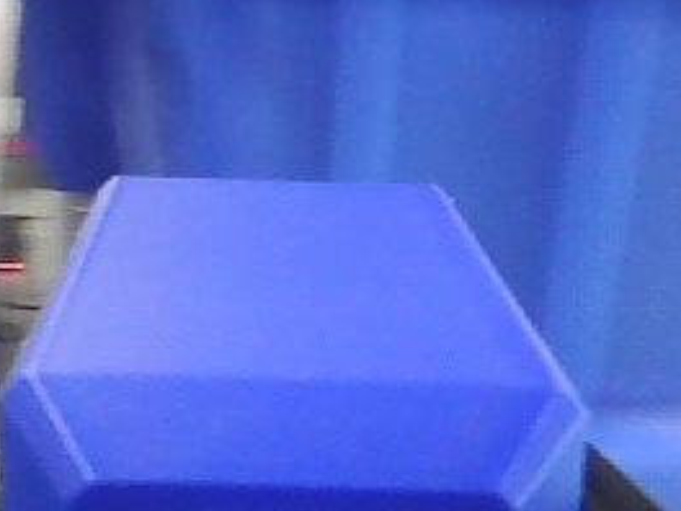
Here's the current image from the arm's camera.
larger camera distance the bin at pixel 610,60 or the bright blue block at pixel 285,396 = bin
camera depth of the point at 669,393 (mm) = 397
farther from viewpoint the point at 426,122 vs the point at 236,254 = point at 426,122
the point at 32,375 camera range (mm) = 92
